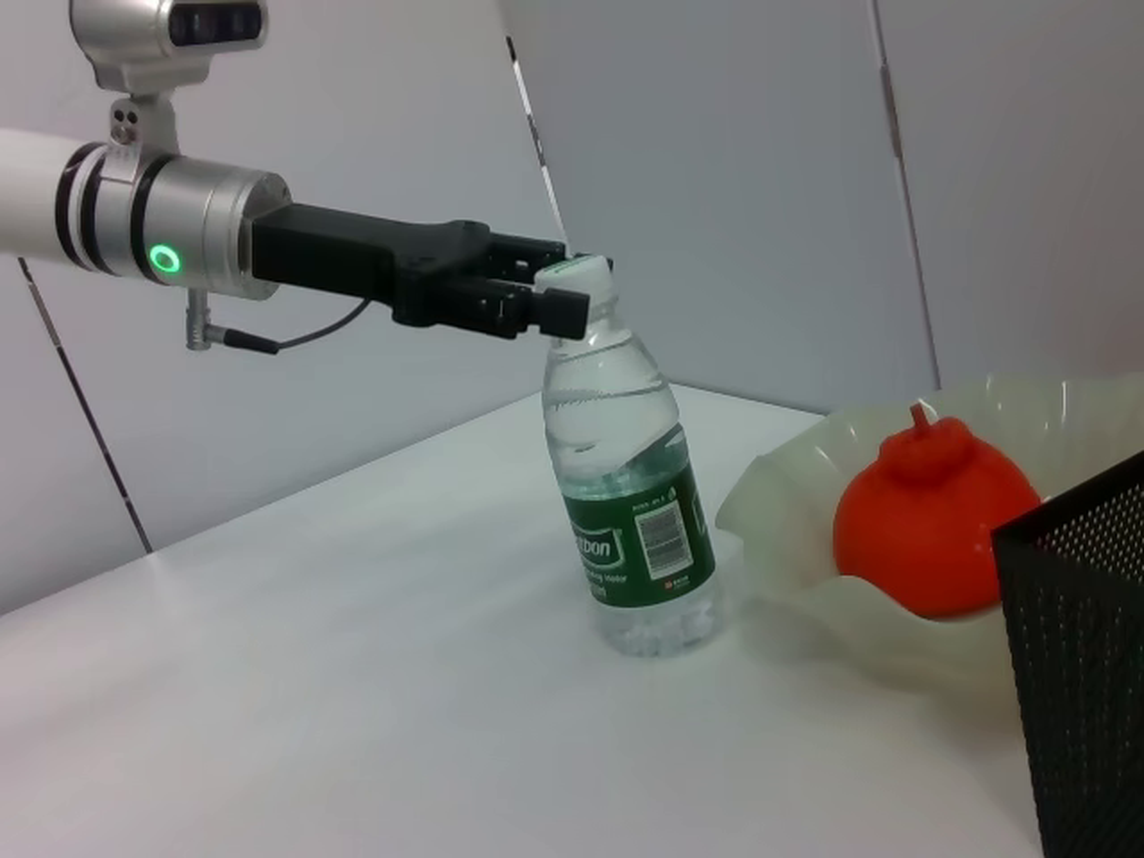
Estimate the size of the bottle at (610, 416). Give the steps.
True size: about 18.1 cm
Edges: (573, 259), (668, 655)
Size in the image = sqrt((668 - 573)^2 + (655 - 259)^2) = 407 px
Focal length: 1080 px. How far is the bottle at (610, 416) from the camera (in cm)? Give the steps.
Distance from the camera = focal length * true size / size in the image = 1080 * 18.1 / 407 = 48.0 cm
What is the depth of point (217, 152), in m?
0.788
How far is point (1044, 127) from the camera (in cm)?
49.6
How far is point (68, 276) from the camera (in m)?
0.775
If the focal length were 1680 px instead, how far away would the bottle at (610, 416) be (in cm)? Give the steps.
Distance from the camera = focal length * true size / size in the image = 1680 * 18.1 / 407 = 74.7 cm
